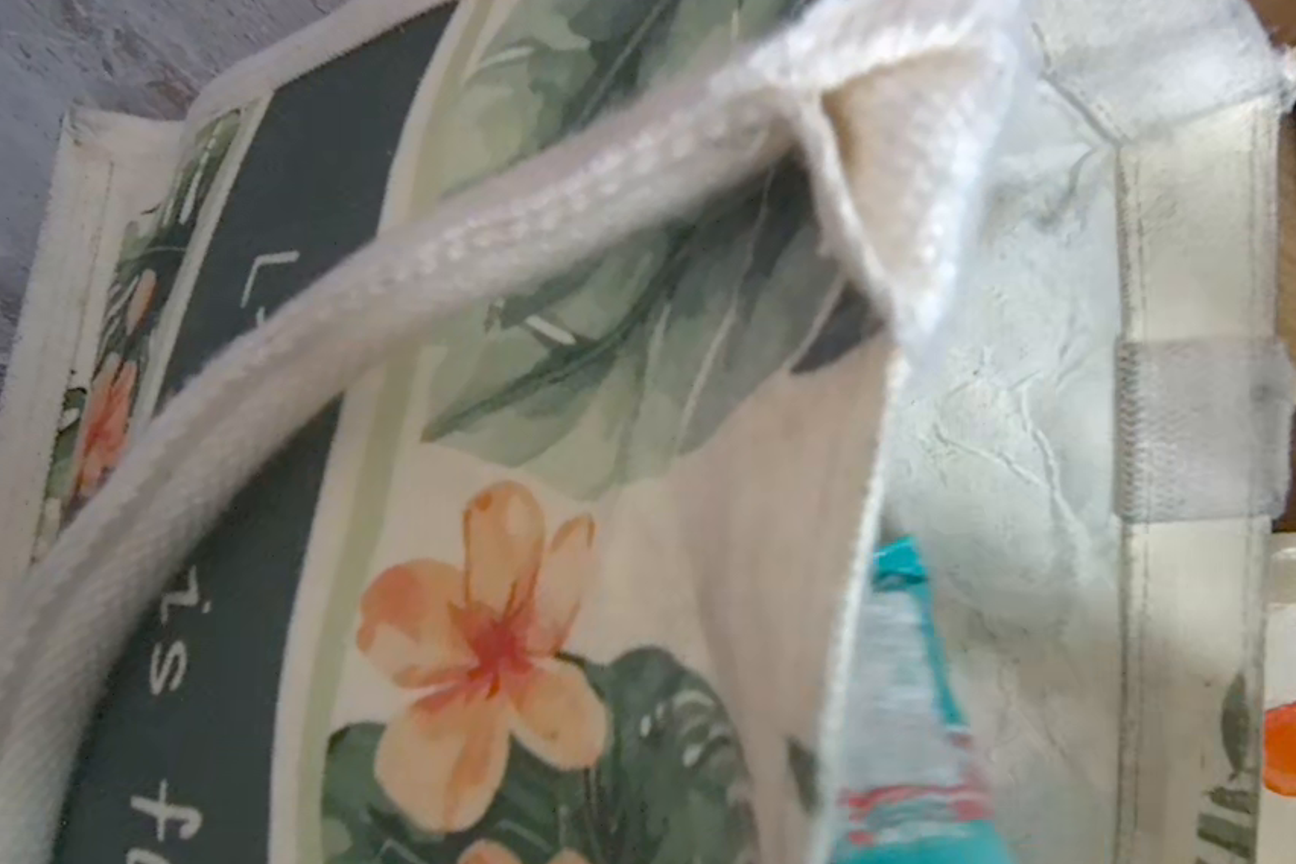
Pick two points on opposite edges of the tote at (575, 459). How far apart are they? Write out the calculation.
Actual span ≈ 31.2 cm
Opposite edges: (0, 412), (1271, 517)
Apparent span = sqrt((1271 - 0)^2 + (517 - 412)^2) = 1275 px
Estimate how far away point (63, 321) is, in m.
0.274
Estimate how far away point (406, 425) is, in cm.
13.5
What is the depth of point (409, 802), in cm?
12.3
